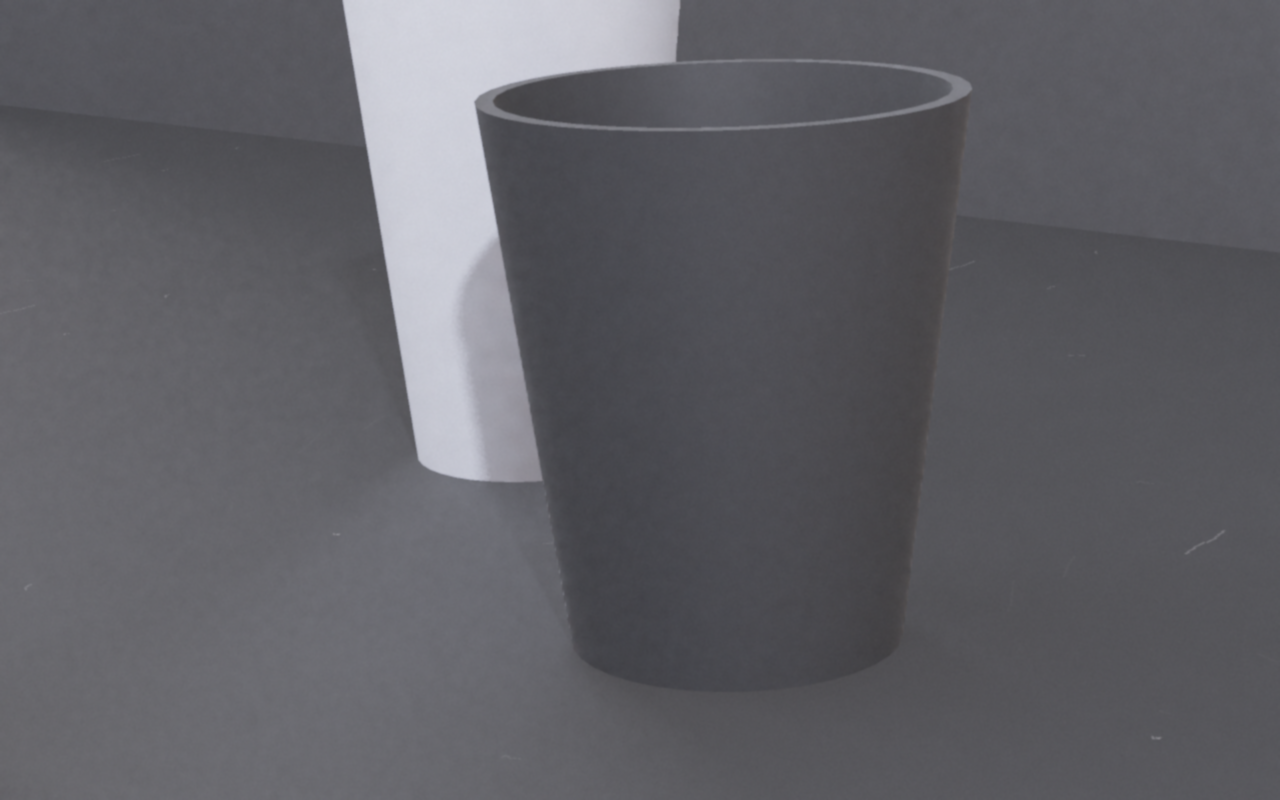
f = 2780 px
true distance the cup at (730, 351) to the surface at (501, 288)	0.139 m
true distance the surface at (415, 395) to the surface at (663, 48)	0.090 m
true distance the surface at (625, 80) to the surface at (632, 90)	0.002 m
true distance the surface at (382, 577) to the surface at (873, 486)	0.112 m
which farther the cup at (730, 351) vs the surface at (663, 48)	the surface at (663, 48)
